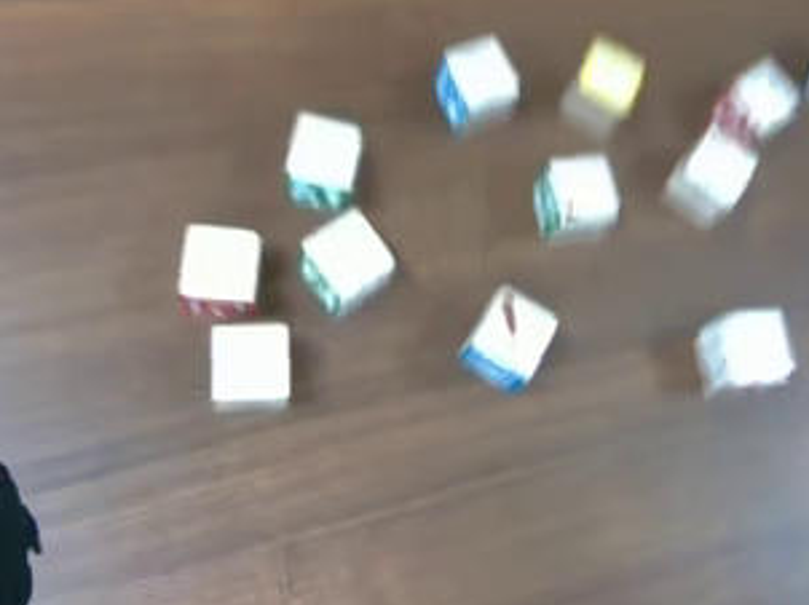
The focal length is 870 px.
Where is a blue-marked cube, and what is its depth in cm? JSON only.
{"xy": [475, 76], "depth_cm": 42.0}
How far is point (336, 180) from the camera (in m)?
0.384
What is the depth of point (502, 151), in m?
0.439
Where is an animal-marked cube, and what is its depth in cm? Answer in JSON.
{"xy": [515, 327], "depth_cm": 37.3}
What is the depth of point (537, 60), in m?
0.466
